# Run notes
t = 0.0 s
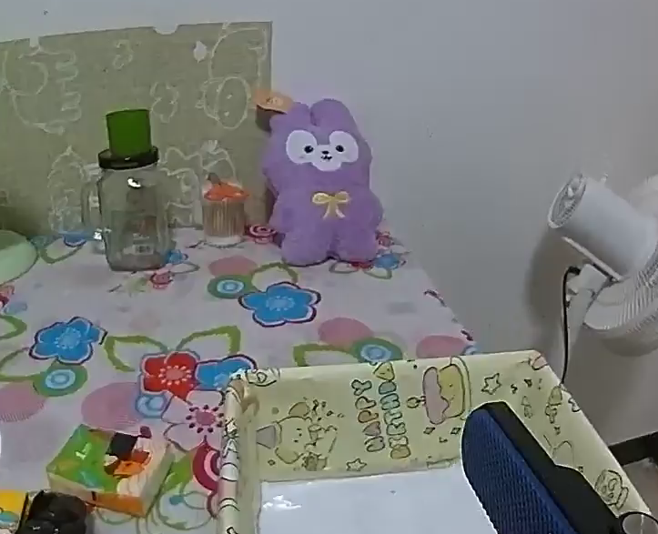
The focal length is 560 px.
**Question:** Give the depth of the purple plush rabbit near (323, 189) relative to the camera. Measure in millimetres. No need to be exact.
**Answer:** 674mm.

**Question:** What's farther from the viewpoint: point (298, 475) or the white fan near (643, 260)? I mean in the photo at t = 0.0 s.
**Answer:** The white fan near (643, 260).

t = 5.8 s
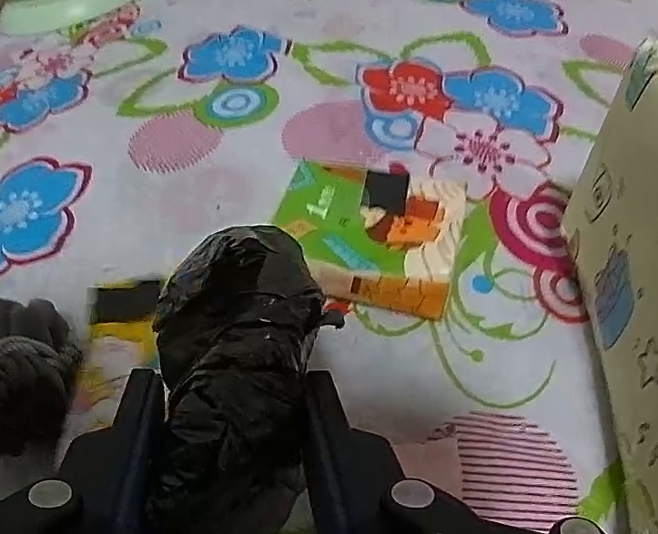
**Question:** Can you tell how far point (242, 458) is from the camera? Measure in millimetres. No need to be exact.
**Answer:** 99mm.

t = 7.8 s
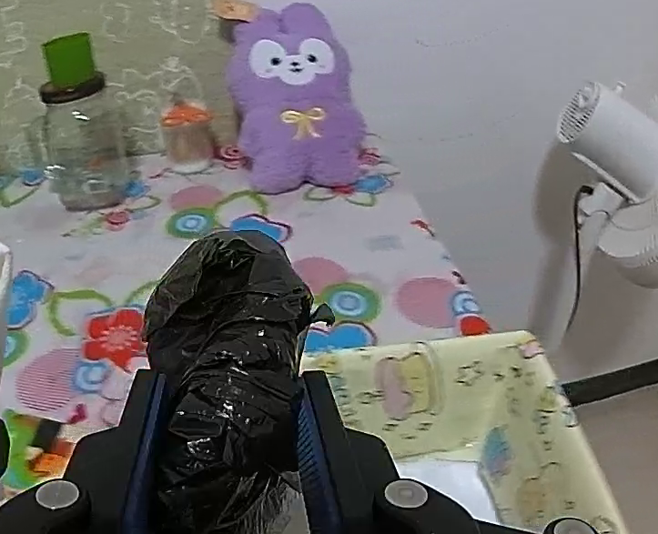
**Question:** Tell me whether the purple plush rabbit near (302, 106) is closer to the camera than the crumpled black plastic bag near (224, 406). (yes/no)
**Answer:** No.

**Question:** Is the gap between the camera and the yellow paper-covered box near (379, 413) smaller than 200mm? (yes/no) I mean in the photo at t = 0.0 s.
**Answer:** No.

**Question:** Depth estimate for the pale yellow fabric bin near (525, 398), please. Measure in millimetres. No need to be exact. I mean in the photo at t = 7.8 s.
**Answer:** 262mm.

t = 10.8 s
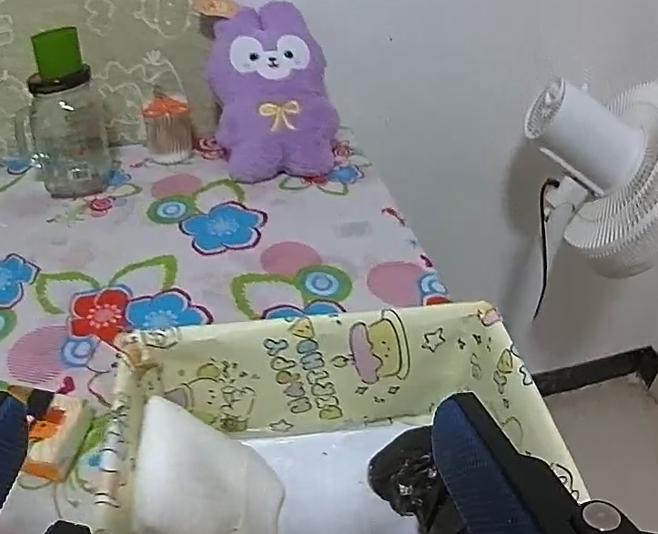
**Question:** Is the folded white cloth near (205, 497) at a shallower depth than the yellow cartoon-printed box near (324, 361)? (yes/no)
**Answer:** Yes.

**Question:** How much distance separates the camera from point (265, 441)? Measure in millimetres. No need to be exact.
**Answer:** 325mm.

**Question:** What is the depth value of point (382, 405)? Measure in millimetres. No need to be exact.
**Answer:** 322mm.

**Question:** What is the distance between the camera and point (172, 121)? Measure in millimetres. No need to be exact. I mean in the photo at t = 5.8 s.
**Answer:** 307mm.

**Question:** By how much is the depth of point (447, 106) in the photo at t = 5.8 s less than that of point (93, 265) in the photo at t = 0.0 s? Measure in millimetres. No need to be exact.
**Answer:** 361mm.

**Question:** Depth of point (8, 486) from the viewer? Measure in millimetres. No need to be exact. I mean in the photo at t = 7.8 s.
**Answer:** 273mm.

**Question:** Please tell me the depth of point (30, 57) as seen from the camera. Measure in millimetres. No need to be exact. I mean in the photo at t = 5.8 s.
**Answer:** 398mm.

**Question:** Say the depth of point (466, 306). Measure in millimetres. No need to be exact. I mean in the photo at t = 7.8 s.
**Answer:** 446mm.

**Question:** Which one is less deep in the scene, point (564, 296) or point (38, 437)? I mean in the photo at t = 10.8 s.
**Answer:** Point (38, 437).

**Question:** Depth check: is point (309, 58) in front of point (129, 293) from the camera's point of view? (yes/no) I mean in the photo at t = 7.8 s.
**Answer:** No.

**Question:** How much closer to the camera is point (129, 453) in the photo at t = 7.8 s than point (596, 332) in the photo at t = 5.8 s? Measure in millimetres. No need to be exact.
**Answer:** 102mm.

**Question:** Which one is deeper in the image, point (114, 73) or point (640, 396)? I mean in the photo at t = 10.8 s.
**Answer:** Point (640, 396).

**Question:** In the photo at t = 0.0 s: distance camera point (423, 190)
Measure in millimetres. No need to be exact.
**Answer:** 844mm.

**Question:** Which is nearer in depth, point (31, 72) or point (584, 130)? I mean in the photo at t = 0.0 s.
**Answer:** Point (31, 72).

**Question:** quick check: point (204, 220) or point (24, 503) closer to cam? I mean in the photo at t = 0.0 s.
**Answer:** Point (24, 503).

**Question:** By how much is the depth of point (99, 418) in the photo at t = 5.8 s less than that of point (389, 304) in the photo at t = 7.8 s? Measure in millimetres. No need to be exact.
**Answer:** 293mm.

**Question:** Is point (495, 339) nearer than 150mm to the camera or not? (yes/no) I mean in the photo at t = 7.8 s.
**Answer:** No.

